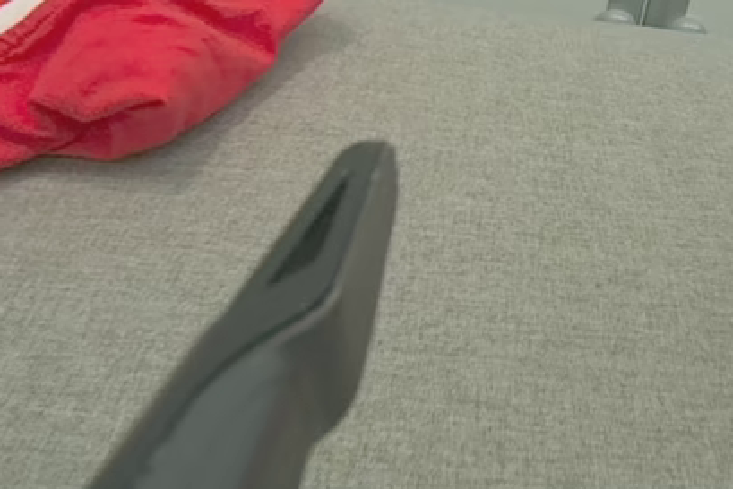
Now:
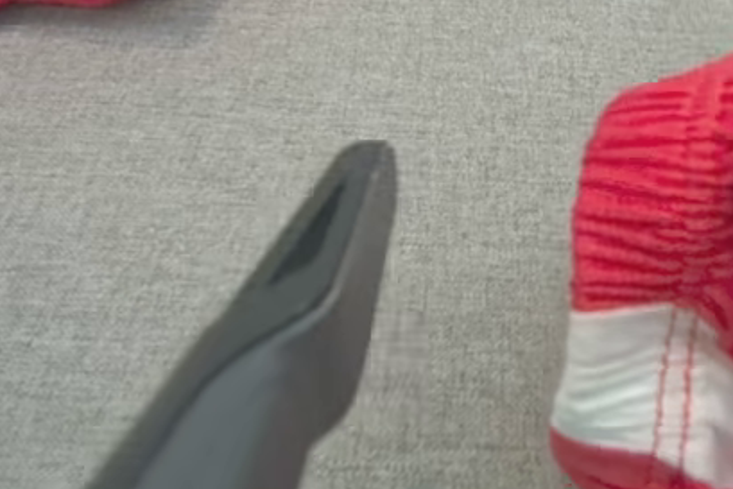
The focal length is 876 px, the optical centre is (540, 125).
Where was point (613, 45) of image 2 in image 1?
[517, 199]
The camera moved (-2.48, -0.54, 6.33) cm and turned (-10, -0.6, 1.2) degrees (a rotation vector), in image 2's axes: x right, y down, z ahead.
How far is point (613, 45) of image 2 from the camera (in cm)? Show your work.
Same point in image 1: (517, 199)
Lens distortion: small
Without the rotation = (517, 199) rotated by (10, 0.6, -1.2) degrees = (526, 46)
Shift in x = 526 - 613 = -87 px
Pixels from centre = 526 - 540 = -14 px
Depth = (focal length * move right - pixels from centre * move ahead) / shift = (876 * (-2.48) - (-14) * 6.33) / (-87) = (-2172.48 - (-88.62)) / (-87) = -2083.86 / (-87) = 24.0 cm
